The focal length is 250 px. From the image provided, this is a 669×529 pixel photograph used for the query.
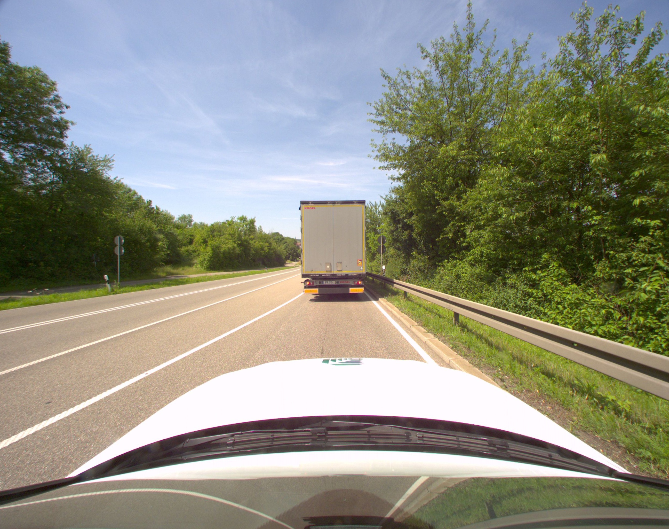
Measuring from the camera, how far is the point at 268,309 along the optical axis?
27.4 ft

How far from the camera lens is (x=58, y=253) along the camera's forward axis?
65.9 feet

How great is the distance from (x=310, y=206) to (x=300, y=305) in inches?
148

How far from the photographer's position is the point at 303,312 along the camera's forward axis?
7.81 metres

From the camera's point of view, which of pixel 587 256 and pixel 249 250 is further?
pixel 249 250

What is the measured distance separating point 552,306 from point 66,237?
105 ft

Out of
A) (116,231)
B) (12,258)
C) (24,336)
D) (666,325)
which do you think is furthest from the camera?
(116,231)

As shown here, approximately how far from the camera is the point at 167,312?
7971mm

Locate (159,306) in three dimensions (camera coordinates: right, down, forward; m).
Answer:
(-6.62, 1.59, 9.20)

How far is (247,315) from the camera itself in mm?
7402

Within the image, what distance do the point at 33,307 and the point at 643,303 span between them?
17.3 m

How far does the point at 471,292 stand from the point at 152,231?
3282 centimetres

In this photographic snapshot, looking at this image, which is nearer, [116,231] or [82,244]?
[82,244]

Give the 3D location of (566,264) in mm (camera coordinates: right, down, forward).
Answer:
(5840, 26, 6444)

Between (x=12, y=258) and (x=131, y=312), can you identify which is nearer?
(x=131, y=312)

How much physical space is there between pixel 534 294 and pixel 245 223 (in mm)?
68094

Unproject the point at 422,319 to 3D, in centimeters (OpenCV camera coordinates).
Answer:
(201, 136, 608)

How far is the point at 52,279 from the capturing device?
17.9 m

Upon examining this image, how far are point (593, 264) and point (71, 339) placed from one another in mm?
10943

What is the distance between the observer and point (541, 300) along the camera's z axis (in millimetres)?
6013

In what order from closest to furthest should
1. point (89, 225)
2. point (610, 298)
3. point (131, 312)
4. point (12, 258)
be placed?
point (610, 298), point (131, 312), point (12, 258), point (89, 225)

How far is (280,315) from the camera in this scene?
733cm

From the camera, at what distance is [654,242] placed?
169 inches
